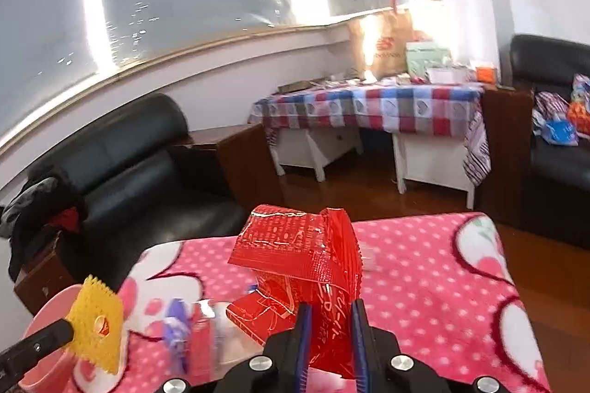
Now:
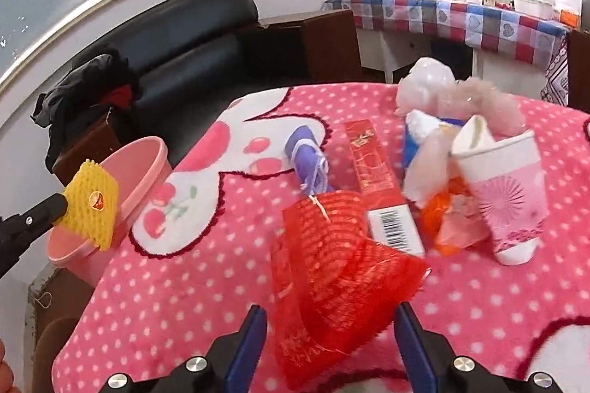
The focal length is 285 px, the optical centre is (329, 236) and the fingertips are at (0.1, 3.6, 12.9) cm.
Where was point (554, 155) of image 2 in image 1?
[406, 289]
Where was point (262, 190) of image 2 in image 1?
[154, 351]
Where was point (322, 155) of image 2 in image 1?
[181, 331]
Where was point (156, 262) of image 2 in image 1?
out of view
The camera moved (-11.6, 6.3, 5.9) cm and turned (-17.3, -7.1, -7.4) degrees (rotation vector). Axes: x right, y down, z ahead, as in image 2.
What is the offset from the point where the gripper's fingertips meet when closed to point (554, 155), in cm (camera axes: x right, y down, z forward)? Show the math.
In image 1: (406, 289)
Lens distortion: too large to triangulate
Estimated depth ~ 20.7 cm
Right of the camera ~ 22.2 cm
Down from the camera ~ -8.0 cm
From the fingertips = (right, down, depth) - fingertips = (22.2, -8.0, 20.7) - (0.1, 3.6, 12.9) = (22.1, -11.6, 7.8) cm
If I closed now, would that point be between the fingertips? no
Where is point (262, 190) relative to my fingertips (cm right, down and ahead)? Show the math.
In image 1: (154, 351)
Lens distortion: too large to triangulate
Estimated depth ~ 24.8 cm
Right of the camera ~ -6.0 cm
Down from the camera ~ -4.1 cm
From the fingertips = (right, down, depth) - fingertips = (-6.0, -4.1, 24.8) - (0.1, 3.6, 12.9) = (-6.1, -7.7, 11.9) cm
If I closed now, would that point be between the fingertips? no
